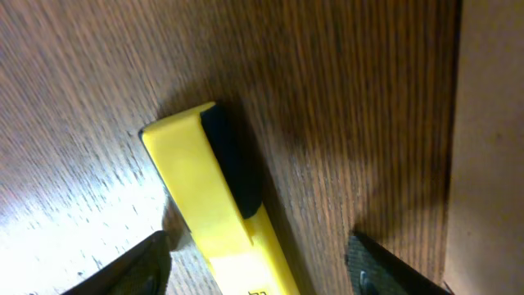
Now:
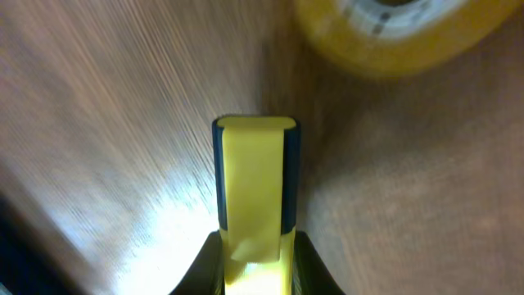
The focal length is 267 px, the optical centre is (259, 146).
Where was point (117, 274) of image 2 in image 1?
out of view
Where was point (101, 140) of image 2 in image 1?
out of view
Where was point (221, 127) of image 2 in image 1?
moved
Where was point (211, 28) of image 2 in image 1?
out of view
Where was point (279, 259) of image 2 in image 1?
moved
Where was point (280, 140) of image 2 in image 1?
moved
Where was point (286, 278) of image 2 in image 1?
moved
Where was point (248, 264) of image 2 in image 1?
moved
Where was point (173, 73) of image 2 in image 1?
out of view
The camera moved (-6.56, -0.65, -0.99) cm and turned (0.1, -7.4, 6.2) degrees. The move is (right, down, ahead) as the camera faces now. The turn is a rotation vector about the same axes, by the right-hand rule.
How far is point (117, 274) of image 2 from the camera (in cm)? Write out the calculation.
Match in image 1: out of view, so can't triangulate
Estimated depth ≈ 13.2 cm
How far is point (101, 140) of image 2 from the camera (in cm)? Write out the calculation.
Match in image 1: out of view, so can't triangulate
Estimated depth ≈ 10.3 cm
